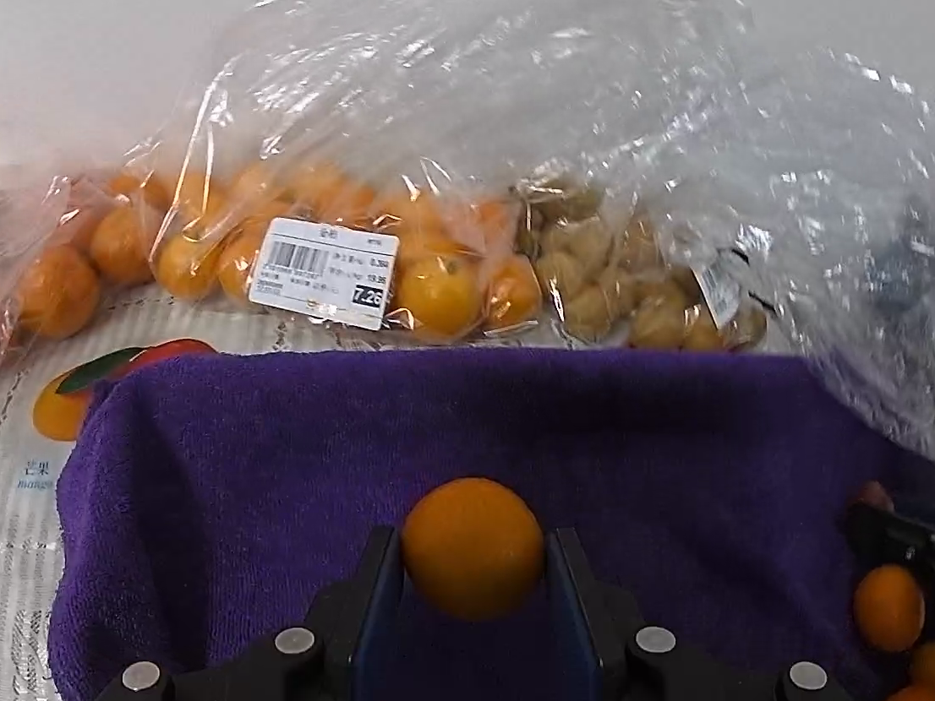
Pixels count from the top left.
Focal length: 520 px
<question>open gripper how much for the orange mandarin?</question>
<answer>32 mm</answer>
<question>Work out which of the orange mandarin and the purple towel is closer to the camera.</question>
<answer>the orange mandarin</answer>
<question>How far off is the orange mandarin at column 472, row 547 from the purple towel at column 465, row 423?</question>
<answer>60 mm</answer>
